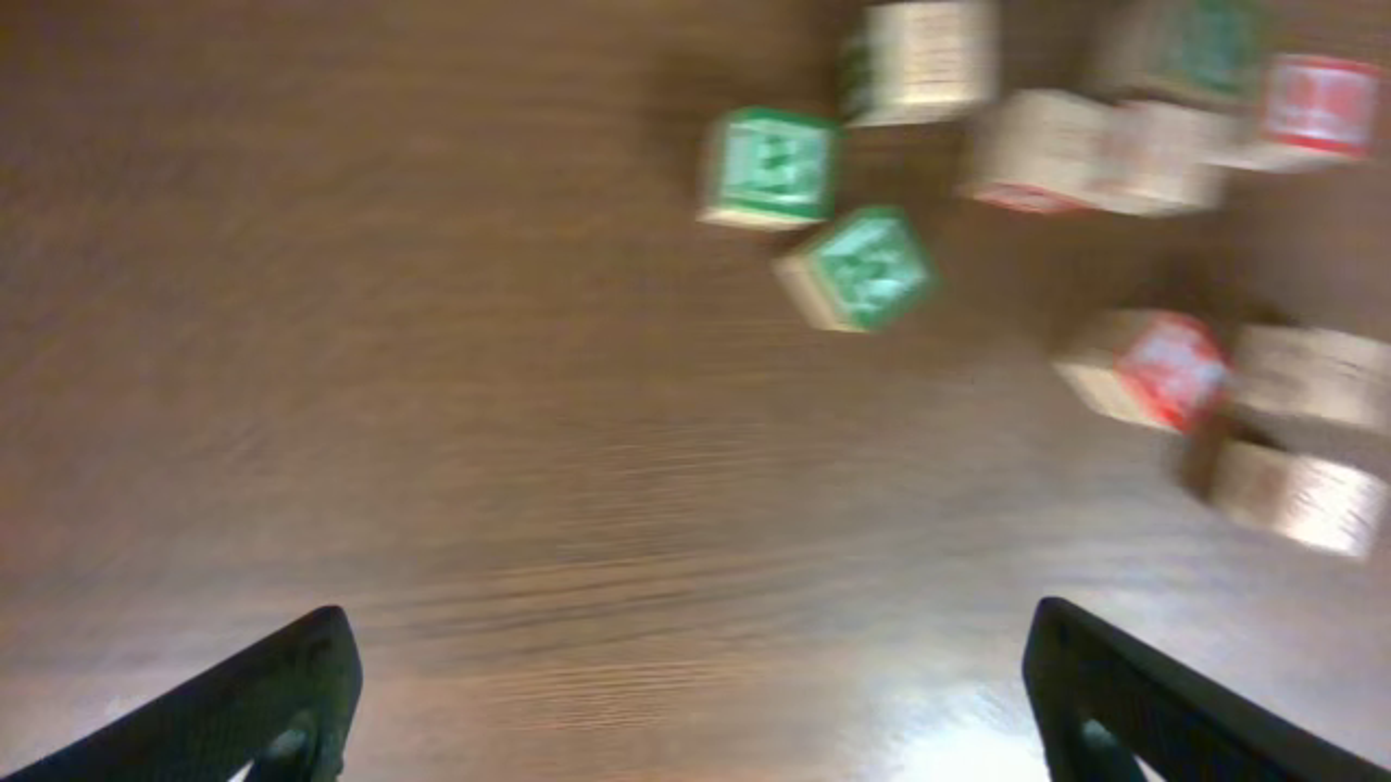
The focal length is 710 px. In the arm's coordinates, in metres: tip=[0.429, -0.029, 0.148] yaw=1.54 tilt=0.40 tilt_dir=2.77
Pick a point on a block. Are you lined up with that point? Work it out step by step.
Block: at (857, 274)
Spot straight below the gripper: (635, 454)
Gap right in the image ≈ 0.067 m
Gap up in the image ≈ 0.061 m
Image right, in the arm's axes = (cos(yaw), sin(yaw)) = (cos(1.54), sin(1.54)) = (0.031, 1.000)
Image up, in the arm's axes = (-sin(yaw), cos(yaw)) = (-1.000, 0.031)
Move = gap right × image right + gap up × image up = 0.067 × (0.031, 1.000) + 0.061 × (-1.000, 0.031) = (-0.059, 0.069) m
New position = tip + move = (0.429, -0.029) + (-0.059, 0.069) = (0.370, 0.040) m
Distance to move = √((-0.059)² + 0.069²) = 0.091 m
Lined up (within 0.02 m)? 0.091 ≥ 0.02, so no
